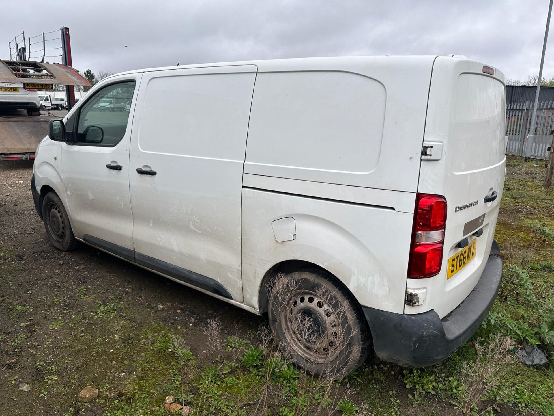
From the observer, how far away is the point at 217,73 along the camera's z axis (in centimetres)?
291

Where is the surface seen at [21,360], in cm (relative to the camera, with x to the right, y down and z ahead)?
(-185, 110, 284)

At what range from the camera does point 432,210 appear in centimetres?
205

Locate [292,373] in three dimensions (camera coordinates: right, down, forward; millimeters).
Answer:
(103, 1107, 2637)

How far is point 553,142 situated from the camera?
7734 millimetres

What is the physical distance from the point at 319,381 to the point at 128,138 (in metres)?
2.57

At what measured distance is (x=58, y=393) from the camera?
2.53 m

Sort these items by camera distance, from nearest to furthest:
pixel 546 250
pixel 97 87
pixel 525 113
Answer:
pixel 97 87, pixel 546 250, pixel 525 113

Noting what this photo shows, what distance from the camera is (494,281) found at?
2.95m

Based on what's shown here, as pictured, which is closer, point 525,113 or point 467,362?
point 467,362

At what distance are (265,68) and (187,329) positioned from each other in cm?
213

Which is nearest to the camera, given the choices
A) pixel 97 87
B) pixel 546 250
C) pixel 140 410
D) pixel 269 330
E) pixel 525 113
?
pixel 140 410

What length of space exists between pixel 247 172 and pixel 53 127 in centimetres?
272

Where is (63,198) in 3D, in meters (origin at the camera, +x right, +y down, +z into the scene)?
(-2.38, -0.10, 4.39)

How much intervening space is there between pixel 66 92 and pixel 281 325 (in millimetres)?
11636

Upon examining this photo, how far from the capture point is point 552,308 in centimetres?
330

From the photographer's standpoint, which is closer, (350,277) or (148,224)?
(350,277)

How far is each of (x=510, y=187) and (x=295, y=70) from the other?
8.34 m

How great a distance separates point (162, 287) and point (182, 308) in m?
0.53

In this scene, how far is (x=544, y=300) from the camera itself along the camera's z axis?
12.1 feet

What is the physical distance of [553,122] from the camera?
13.2 metres

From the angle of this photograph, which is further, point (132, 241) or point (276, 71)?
point (132, 241)

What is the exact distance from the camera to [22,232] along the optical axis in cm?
551
